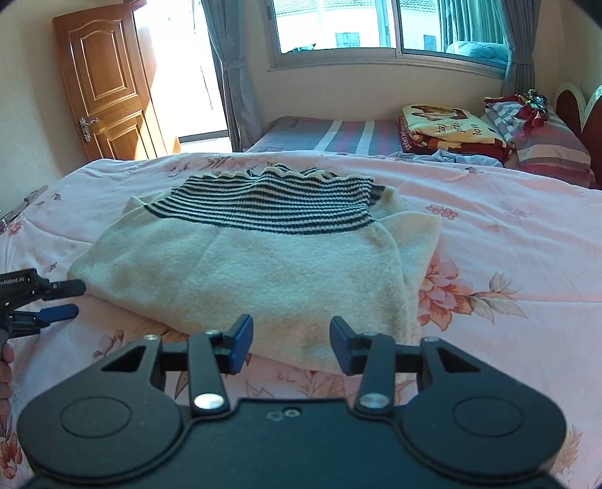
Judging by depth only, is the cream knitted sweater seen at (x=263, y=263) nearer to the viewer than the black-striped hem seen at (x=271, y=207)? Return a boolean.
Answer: True
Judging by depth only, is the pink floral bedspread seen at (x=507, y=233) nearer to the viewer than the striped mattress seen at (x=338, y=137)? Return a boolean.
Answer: True
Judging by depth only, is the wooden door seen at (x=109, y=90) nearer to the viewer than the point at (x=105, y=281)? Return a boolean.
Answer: False
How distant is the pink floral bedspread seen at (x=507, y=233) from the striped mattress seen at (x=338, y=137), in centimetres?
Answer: 127.6 cm.
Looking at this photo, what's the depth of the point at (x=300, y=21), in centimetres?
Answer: 140.9 cm.
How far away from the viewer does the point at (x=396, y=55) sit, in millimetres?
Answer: 1335 mm.
